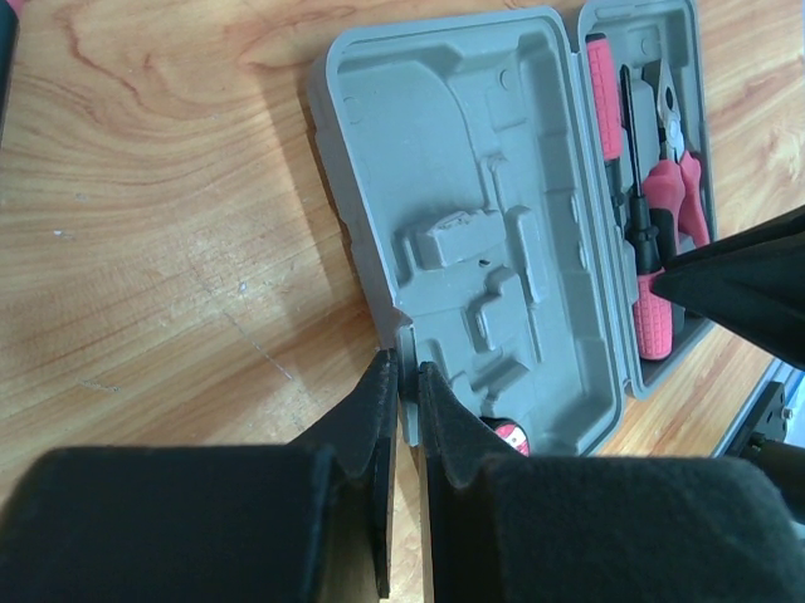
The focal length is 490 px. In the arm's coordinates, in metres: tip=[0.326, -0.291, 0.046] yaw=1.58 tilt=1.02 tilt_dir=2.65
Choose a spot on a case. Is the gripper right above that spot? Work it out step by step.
Case: pixel (459, 141)
Going straight down, the gripper lands at: (347, 353)
Offset right in the image ~ 0.044 m
Offset up in the image ~ 0.084 m
Image right, in the arm's axes = (cos(yaw), sin(yaw)) = (cos(1.58), sin(1.58)) = (-0.009, 1.000)
Image up, in the arm's axes = (-sin(yaw), cos(yaw)) = (-1.000, -0.009)
Move = offset right * image right + offset up * image up = 0.044 * (-0.009, 1.000) + 0.084 * (-1.000, -0.009) = (-0.084, 0.043) m
Target = tip + move = (0.326, -0.291) + (-0.084, 0.043) = (0.242, -0.248) m
Length of the move = sqrt((-0.084)**2 + 0.043**2) = 0.094 m
Lined up (within 0.02 m)? 0.094 >= 0.02, so no
